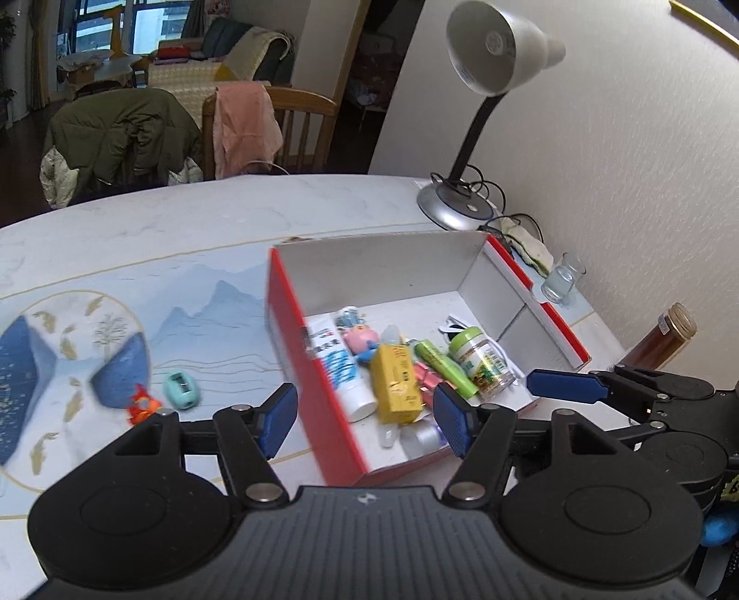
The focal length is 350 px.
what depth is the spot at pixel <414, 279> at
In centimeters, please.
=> 43.9 centimeters
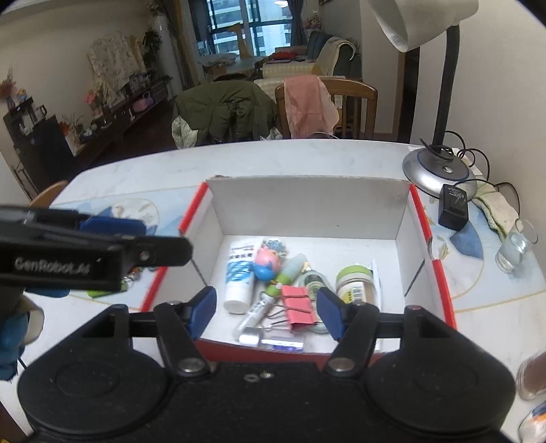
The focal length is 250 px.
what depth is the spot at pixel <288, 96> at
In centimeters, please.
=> 100.4 centimeters
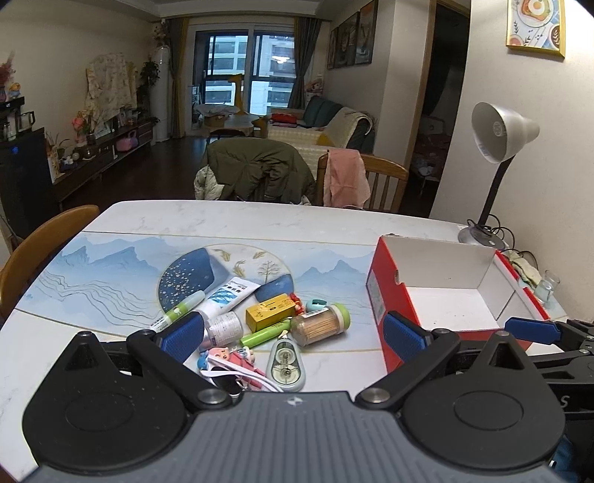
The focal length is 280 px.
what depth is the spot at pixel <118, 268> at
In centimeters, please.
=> 48.7 centimeters
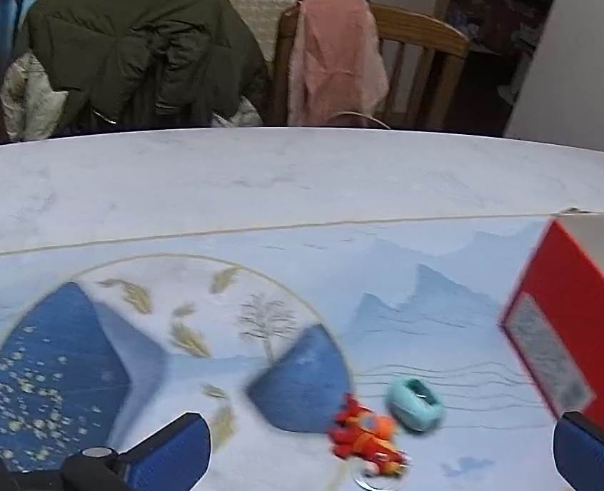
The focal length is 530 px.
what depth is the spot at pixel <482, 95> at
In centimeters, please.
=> 312.3 centimeters
